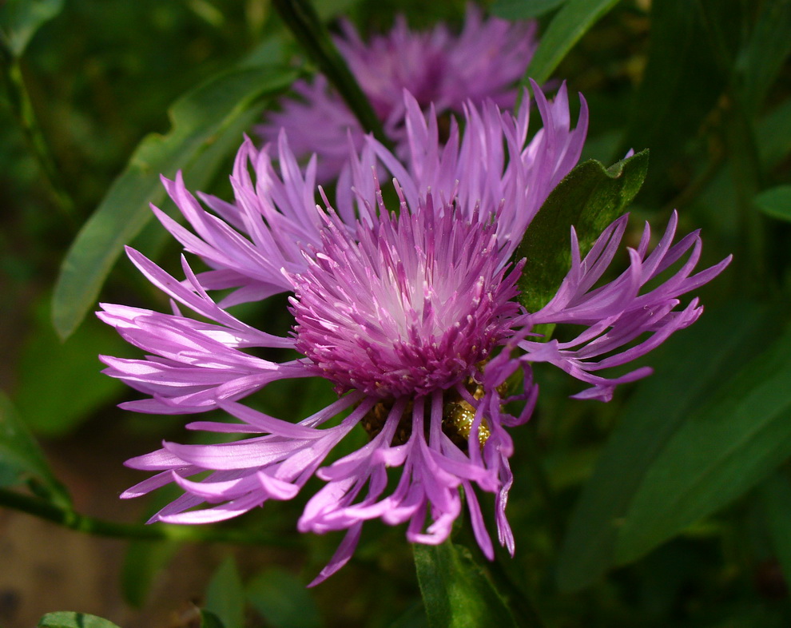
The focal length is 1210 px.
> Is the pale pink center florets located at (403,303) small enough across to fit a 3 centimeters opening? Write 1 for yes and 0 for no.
1
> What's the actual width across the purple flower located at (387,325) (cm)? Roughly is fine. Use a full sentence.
The width across the purple flower located at (387,325) works out to 4 centimeters.
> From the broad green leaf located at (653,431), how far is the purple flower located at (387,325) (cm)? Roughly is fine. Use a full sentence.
Between the broad green leaf located at (653,431) and the purple flower located at (387,325), the distance is 3 centimeters.
